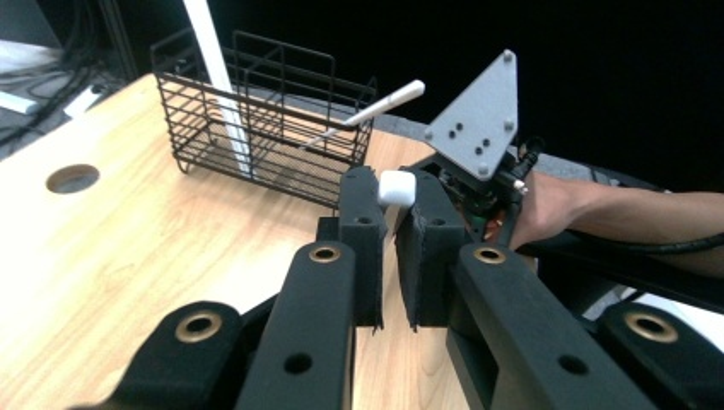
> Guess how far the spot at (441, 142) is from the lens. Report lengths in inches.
The depth is 10.0 in.
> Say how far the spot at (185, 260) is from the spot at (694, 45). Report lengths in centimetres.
I get 146.3 cm.
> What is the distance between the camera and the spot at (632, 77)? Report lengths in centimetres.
118.3 cm.
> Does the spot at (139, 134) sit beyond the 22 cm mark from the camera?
yes
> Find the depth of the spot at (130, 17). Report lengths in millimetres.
1304 mm.
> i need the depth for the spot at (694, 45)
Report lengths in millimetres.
1089 mm or so.
